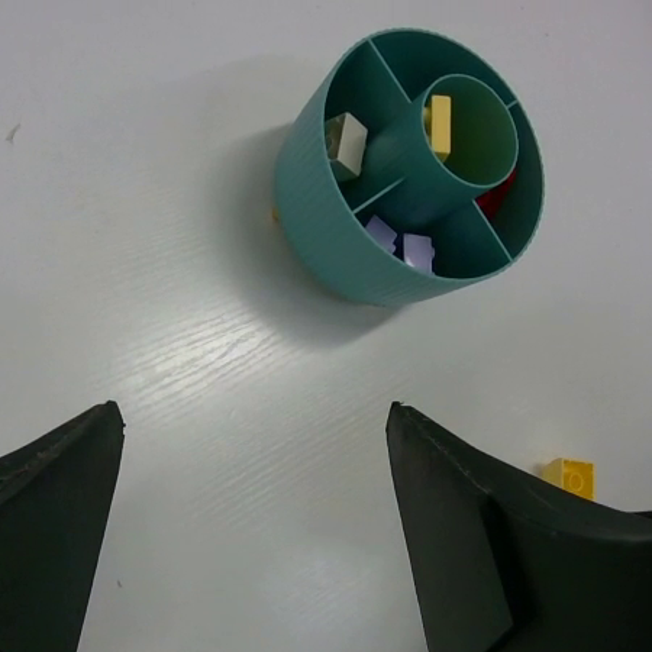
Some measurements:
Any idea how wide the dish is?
0.149 meters.
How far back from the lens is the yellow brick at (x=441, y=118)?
0.285 meters.
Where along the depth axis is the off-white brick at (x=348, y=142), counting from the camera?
0.320 meters.
